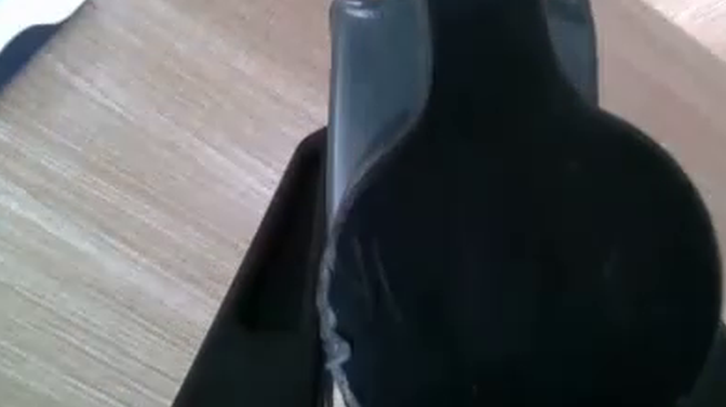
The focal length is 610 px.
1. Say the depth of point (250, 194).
338 mm
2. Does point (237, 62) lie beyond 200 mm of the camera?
Yes
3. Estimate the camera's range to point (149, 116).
329 mm
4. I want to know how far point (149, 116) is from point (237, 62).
58 mm
